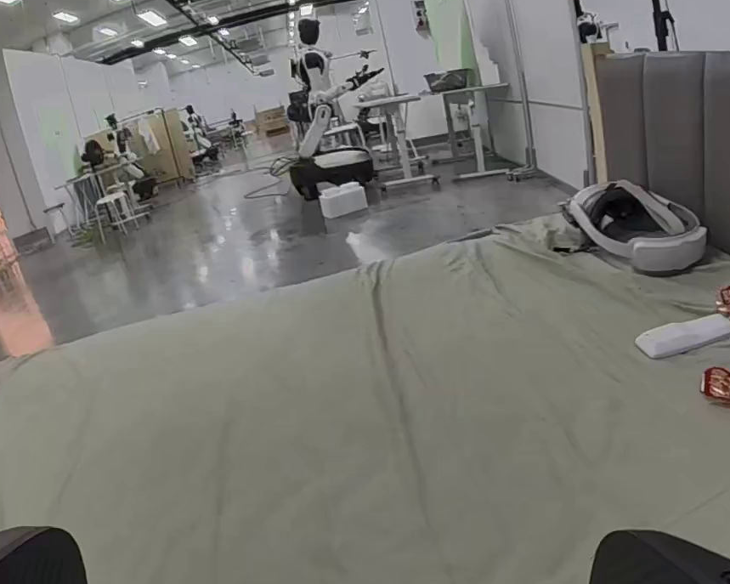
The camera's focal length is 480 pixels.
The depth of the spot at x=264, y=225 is 3.893m.
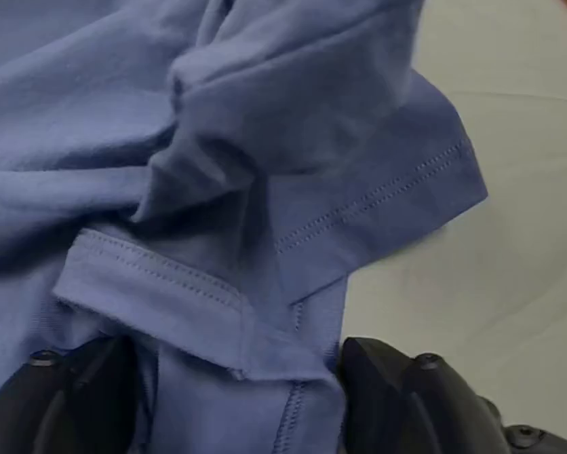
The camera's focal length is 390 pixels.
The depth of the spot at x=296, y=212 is 0.130m.
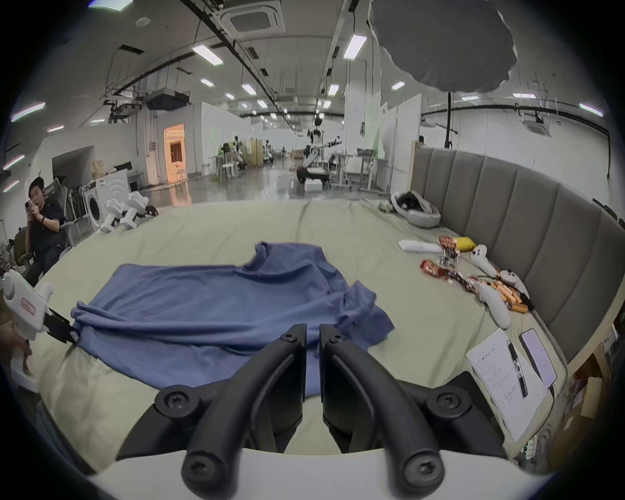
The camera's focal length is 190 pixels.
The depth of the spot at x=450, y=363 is 0.203m.
